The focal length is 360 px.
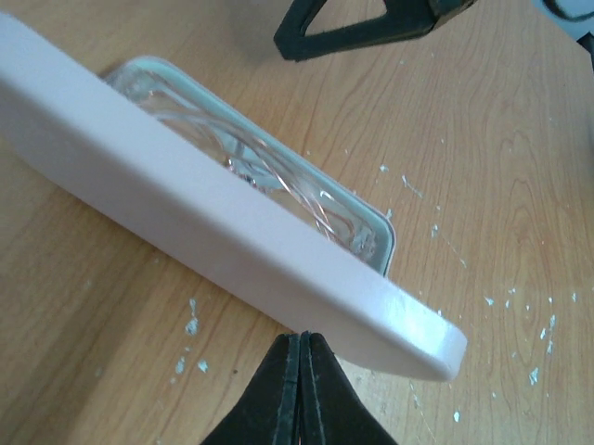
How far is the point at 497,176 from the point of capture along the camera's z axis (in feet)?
0.976

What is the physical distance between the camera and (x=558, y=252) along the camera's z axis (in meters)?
0.295

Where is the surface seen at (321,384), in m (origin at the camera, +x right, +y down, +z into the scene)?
(0.005, 0.030, 0.068)

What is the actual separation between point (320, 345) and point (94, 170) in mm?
78

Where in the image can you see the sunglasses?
[278,181]

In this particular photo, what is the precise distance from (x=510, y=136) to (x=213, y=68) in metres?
0.275

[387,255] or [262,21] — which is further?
[262,21]

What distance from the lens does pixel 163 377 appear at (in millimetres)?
142

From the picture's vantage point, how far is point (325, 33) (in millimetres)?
186

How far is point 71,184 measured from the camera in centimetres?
12.7

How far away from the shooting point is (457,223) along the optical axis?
25.3cm

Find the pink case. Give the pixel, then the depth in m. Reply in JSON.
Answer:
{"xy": [186, 209], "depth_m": 0.091}

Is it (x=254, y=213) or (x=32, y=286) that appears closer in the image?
(x=254, y=213)

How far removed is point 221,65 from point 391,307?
7.00 inches

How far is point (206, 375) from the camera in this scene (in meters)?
0.149

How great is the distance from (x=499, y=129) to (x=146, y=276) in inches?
12.76

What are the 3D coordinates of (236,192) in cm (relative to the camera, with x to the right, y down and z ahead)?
(-1.5, -0.8, 9.4)

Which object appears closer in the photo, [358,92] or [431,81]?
[358,92]

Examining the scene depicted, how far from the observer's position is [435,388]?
0.195 metres
